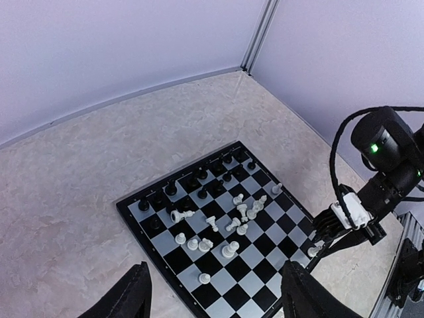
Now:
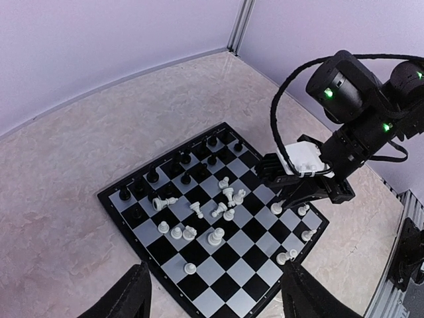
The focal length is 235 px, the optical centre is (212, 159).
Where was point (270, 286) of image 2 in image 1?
[278, 298]
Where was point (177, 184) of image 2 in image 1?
[194, 198]
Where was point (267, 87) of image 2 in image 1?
[279, 108]
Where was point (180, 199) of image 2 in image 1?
[197, 212]
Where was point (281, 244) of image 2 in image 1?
[288, 259]
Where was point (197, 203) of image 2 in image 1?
[213, 217]
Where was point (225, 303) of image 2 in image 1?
[236, 312]
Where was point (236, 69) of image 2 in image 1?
[250, 89]
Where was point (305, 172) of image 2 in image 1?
moved
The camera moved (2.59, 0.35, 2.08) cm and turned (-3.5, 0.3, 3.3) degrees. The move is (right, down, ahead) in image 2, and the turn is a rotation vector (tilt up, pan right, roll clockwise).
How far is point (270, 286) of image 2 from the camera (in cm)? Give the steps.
Match in image 1: (278, 298)
Lens distortion: too large to triangulate
Depth by eye ≈ 29.7 cm
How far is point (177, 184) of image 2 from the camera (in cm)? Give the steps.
Match in image 1: (194, 198)
Lens distortion: small
Corrected for the turn = (194, 198) rotated by (3.5, -0.3, -3.3) degrees = (195, 184)
Shift in x = 195 − 177 = 18 px
Pixels from centre = 195 − 212 = -17 px
Depth = (focal length × move right − pixels from centre × move ahead) / shift = (235 × 2.59 − (-17) × 2.08) / 18 = (608.65 − (-35.36)) / 18 = 644.01 / 18 = 35.8 cm
